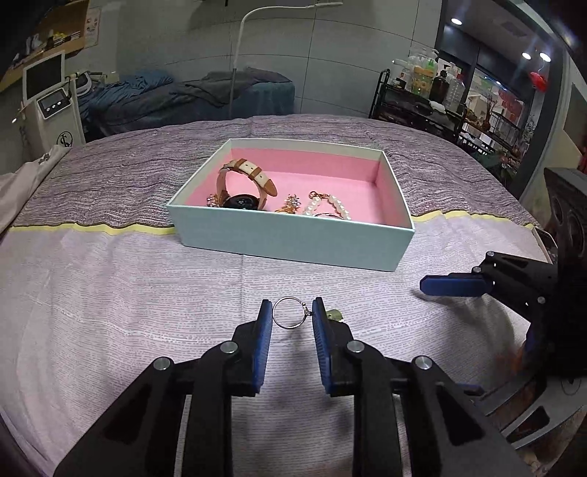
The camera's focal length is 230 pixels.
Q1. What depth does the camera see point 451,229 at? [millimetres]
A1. 215 mm.

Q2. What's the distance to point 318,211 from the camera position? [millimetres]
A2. 238 mm.

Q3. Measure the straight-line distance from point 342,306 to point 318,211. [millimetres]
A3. 113 mm.

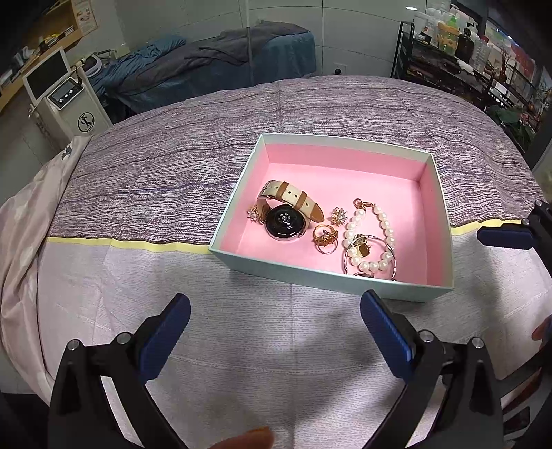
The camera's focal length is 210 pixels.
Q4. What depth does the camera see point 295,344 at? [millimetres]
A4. 162 mm.

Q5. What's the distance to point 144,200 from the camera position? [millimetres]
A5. 266 mm.

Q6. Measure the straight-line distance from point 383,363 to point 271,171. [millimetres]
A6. 246 mm.

